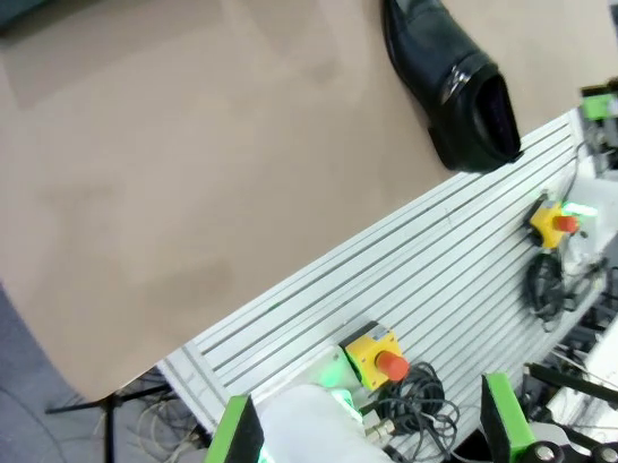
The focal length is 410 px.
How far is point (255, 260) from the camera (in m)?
0.406
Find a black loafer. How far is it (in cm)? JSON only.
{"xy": [454, 79], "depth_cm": 40.9}
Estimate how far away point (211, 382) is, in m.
0.547
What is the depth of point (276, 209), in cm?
40.8
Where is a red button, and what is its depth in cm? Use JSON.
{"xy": [388, 362], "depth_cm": 59.6}
